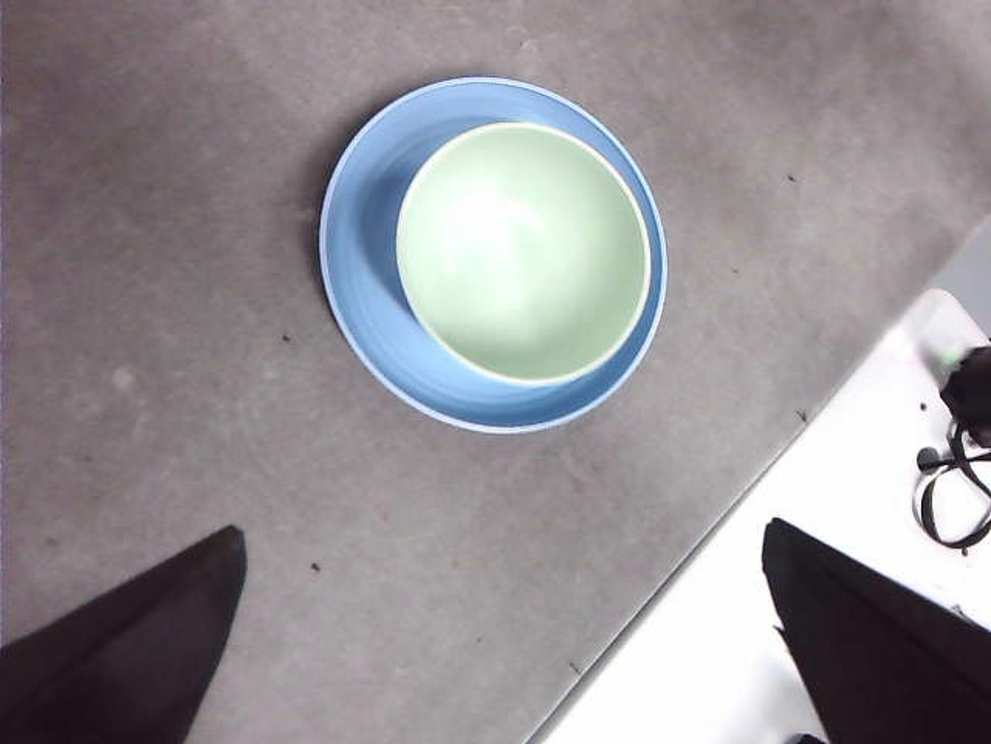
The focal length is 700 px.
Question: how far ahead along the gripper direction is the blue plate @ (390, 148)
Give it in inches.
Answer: Approximately 12.1 inches.

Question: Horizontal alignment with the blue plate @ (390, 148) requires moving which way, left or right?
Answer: Left.

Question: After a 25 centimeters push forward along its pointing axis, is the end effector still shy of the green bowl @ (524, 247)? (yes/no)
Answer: Yes.

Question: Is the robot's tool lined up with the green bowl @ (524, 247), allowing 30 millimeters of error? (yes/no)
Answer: Yes.

